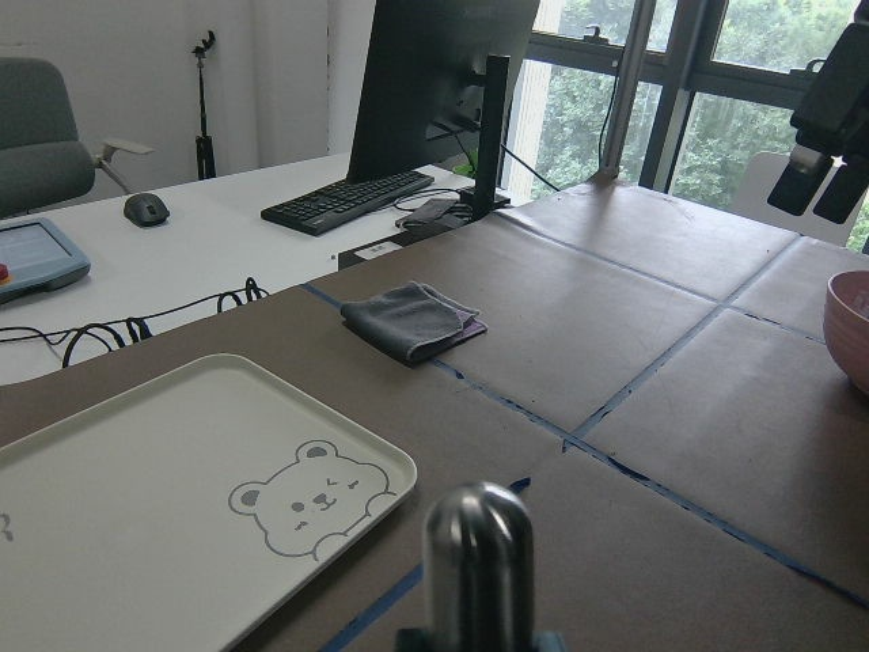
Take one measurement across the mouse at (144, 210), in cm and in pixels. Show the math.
Physical size ~ 6.9 cm
Edge pixels: (133, 222), (158, 197)
Size in pixels = sqrt((158 - 133)**2 + (222 - 197)**2) = 35 px
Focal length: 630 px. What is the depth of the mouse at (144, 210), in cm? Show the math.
Distance from the camera = focal length * physical size / size in pixels = 630 * 6.9 / 35 = 124.2 cm
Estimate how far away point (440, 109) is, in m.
1.135
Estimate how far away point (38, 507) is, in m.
0.462
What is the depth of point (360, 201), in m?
1.315
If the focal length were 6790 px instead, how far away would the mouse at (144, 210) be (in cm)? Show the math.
Distance from the camera = focal length * physical size / size in pixels = 6790 * 6.9 / 35 = 1338.6 cm
